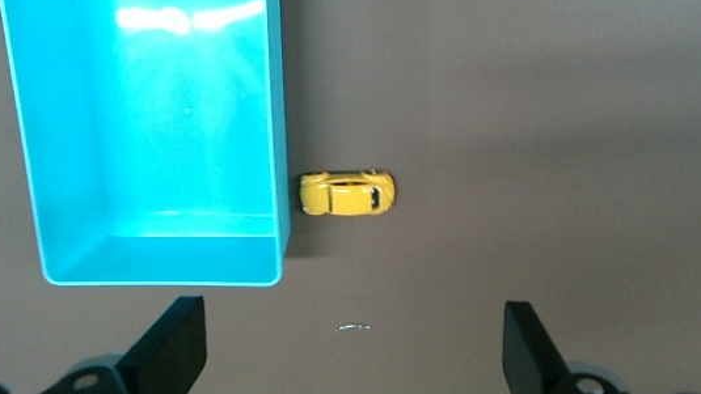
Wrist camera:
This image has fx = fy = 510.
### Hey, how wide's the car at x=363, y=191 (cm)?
roughly 4.9 cm

